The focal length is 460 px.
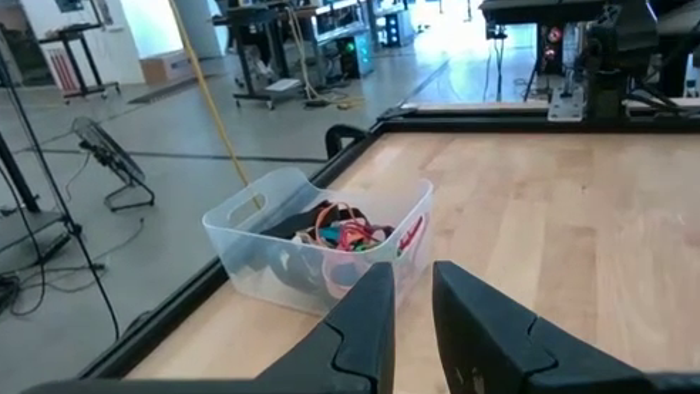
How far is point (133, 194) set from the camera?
3076 mm

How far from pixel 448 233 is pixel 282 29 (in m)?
4.75

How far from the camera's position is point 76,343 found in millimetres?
1765

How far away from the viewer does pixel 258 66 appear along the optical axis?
5.02 meters

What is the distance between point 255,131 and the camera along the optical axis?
3.95 m

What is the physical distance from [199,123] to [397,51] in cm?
234.3

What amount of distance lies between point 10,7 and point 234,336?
267.93 inches

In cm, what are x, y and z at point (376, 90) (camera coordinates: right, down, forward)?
(25.5, -102.3, 440.5)

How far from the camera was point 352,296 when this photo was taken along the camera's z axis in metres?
0.09

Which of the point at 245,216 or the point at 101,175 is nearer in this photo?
the point at 245,216

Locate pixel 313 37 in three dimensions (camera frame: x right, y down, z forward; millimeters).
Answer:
(-364, -1613, 4659)

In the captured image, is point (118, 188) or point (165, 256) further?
point (118, 188)

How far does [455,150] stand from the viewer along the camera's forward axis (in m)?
0.71

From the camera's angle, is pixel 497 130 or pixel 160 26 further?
pixel 160 26

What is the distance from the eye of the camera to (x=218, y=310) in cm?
43.8

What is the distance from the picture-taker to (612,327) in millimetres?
339

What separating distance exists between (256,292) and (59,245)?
2562 millimetres

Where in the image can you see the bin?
[313,241]
